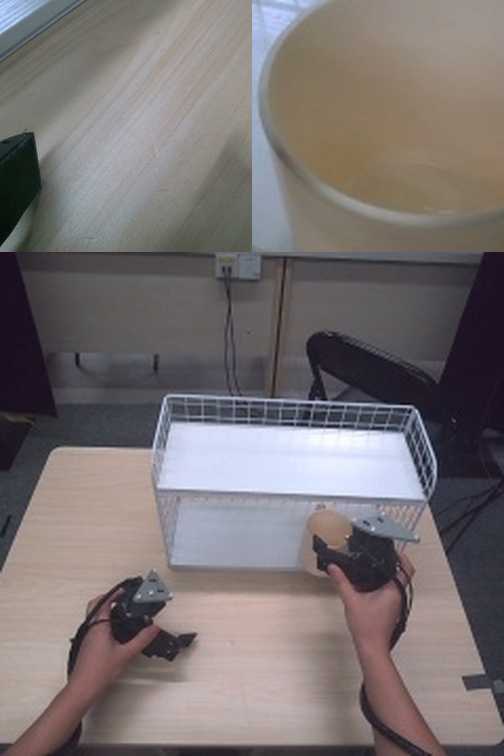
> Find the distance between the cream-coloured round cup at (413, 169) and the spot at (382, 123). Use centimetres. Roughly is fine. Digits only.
2
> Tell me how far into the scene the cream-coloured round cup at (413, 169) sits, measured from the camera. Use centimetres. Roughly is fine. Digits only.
19
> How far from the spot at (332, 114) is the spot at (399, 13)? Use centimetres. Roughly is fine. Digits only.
4
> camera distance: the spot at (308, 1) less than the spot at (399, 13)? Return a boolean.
false
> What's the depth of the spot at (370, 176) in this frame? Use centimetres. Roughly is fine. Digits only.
19
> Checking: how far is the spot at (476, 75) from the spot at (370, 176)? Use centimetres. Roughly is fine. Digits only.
6
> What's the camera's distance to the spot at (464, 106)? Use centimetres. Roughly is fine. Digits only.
18
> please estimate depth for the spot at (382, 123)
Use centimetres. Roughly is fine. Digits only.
18
